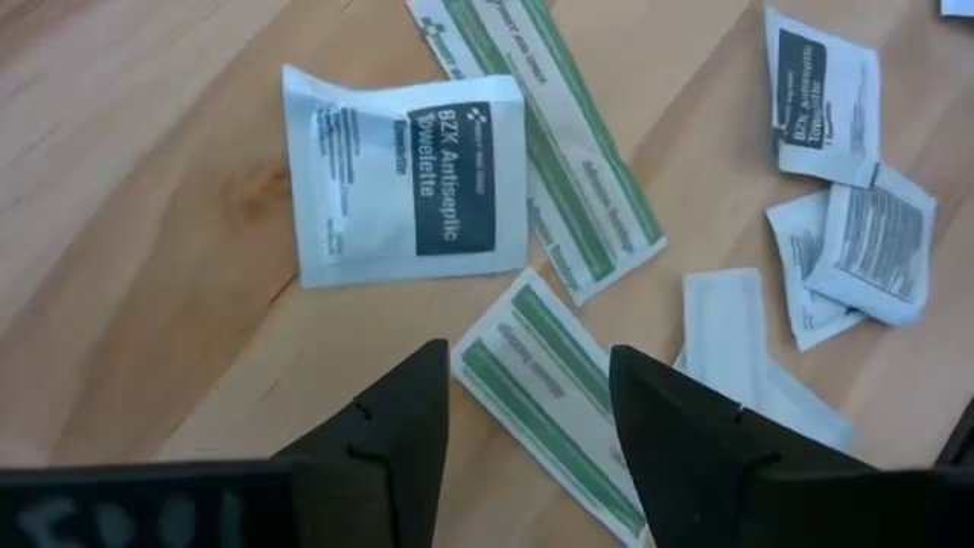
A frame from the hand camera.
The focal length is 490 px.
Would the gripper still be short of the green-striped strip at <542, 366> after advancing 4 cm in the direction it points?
no
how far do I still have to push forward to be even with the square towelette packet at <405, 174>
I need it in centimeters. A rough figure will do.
2
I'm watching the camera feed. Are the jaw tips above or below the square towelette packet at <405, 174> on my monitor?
below
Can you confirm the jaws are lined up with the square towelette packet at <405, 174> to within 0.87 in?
no
